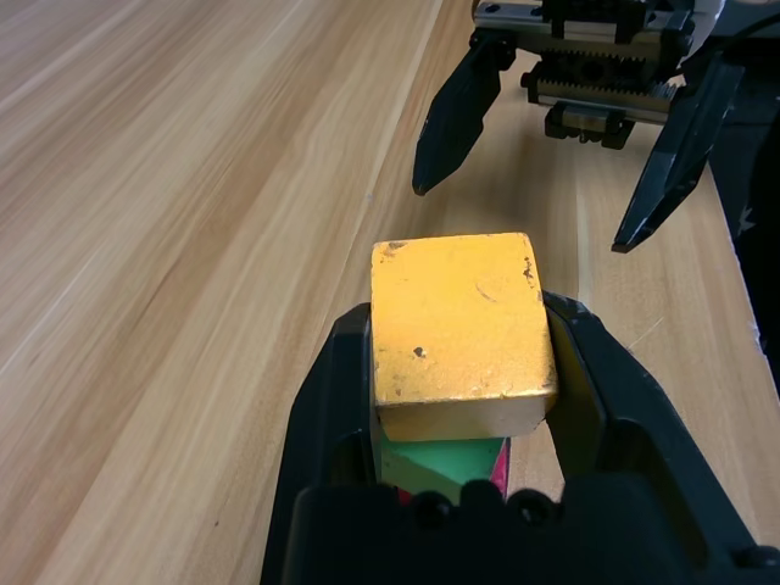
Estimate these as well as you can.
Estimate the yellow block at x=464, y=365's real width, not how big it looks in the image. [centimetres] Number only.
3.8
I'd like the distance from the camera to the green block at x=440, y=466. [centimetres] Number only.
12.4
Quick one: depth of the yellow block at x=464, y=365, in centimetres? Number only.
10.0
